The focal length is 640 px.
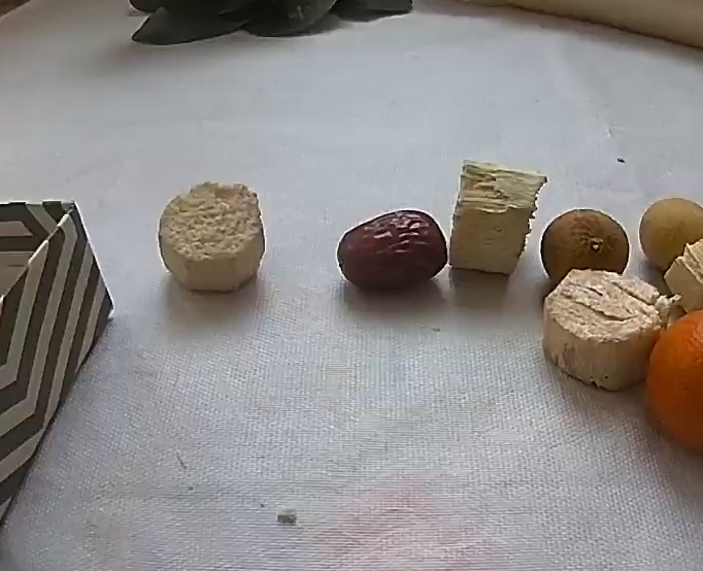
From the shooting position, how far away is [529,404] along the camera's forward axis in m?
0.140

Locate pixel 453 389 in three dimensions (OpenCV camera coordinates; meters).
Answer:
(0.023, 0.024, 0.144)

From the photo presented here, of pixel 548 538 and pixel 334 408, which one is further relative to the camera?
pixel 334 408

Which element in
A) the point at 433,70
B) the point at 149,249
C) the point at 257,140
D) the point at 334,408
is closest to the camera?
the point at 334,408

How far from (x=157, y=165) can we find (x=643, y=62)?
0.842 feet

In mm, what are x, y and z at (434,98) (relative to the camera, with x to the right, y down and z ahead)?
(34, -80, 260)

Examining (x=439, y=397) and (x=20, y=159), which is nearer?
(x=439, y=397)

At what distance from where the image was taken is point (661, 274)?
0.176 metres

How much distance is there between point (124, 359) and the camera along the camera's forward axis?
0.155 m

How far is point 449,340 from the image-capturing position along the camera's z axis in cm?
15.5

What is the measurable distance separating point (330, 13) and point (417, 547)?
12.60 inches

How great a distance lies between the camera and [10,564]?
11.2 centimetres

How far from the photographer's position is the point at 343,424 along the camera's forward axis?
0.137 metres

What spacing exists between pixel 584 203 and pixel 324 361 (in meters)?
0.109

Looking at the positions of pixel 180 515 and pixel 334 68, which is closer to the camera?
pixel 180 515

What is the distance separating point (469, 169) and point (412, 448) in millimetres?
75

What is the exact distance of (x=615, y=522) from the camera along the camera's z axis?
0.116 meters

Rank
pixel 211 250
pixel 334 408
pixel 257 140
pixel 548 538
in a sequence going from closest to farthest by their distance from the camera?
pixel 548 538
pixel 334 408
pixel 211 250
pixel 257 140

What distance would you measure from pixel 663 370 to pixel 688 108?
0.670 ft

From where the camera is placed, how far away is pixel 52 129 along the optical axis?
0.265 m

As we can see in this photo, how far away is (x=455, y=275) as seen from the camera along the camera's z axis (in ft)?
0.572

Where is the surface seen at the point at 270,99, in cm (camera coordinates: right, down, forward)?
(-3.4, -8.1, 26.4)

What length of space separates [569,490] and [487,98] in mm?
186
